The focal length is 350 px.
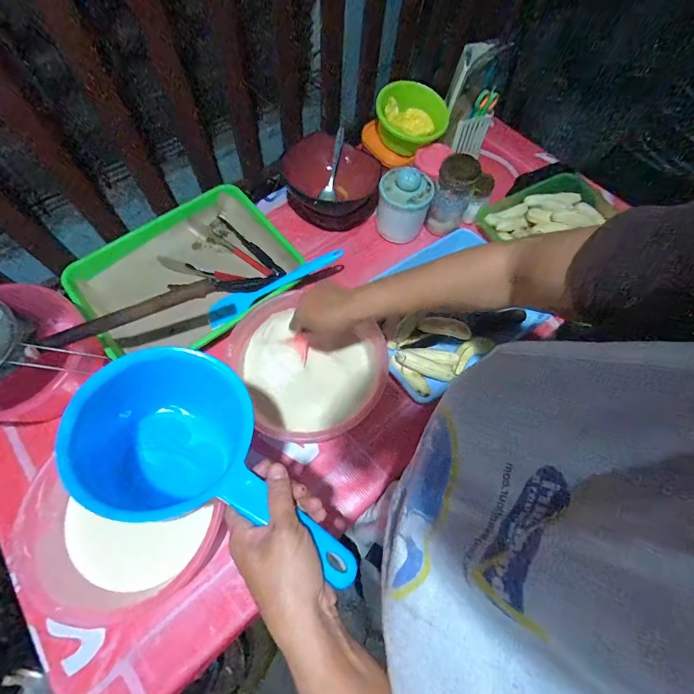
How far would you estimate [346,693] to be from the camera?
226mm

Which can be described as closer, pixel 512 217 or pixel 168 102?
pixel 512 217

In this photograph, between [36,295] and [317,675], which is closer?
[317,675]

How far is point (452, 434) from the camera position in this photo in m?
0.255

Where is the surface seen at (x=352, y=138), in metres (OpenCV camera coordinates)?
(0.019, -0.753, 1.276)

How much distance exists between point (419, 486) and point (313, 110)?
1.276m

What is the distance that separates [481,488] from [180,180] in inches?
49.87

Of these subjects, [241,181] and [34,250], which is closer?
[34,250]

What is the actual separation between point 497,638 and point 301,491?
157 millimetres

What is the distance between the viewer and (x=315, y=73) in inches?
40.85

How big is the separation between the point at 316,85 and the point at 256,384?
100.7cm

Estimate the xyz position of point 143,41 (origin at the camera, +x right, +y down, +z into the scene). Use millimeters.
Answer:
(-515, -774, 895)

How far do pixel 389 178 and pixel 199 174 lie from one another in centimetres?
81.4

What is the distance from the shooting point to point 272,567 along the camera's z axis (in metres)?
0.238

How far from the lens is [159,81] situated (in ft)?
3.181

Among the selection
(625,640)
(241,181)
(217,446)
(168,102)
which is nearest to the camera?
(625,640)

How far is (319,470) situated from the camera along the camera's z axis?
0.527 meters

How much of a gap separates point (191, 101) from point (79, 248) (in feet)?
1.783

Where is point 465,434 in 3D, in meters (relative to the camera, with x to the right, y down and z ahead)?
(0.083, 0.061, 0.245)

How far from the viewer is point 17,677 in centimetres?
47.0

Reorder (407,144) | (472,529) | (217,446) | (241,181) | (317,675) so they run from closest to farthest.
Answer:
1. (472,529)
2. (317,675)
3. (217,446)
4. (407,144)
5. (241,181)

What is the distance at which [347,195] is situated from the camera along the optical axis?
0.720 m

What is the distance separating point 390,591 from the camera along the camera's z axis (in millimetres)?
245
